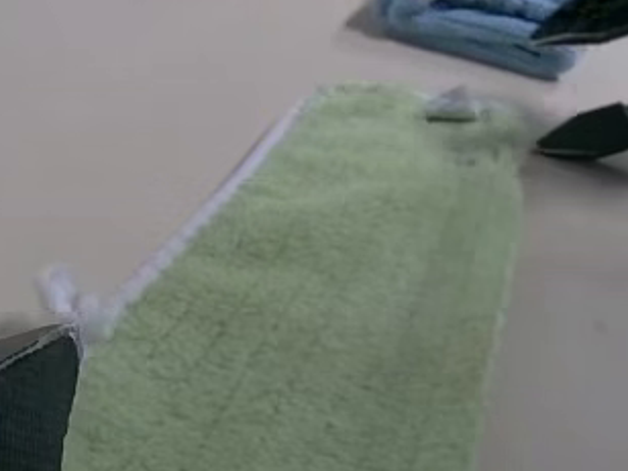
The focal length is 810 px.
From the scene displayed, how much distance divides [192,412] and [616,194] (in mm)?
253

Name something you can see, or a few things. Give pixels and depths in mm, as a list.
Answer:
- small white label (451, 102): 432 mm

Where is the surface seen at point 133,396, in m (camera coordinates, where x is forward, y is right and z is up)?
(0.206, -0.047, -0.042)

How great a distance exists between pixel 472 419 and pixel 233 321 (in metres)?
0.07

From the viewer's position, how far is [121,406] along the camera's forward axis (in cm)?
20.2

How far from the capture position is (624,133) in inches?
15.45

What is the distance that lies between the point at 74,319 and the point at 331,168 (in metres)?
0.15

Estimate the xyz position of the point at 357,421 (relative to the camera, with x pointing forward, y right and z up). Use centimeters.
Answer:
(21.3, 1.2, -5.0)

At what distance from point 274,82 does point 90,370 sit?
0.26 meters

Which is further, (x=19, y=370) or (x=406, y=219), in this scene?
(x=406, y=219)

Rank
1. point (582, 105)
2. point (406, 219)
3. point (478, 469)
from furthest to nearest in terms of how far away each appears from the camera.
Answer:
point (582, 105) > point (406, 219) > point (478, 469)

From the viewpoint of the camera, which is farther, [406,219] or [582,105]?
[582,105]

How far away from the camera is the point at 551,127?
0.45 meters

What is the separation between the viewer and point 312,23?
56.0cm

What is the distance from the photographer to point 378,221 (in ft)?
1.00

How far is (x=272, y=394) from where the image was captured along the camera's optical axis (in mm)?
216

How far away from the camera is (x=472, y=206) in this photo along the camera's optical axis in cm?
33.3

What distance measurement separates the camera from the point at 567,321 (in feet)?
0.91
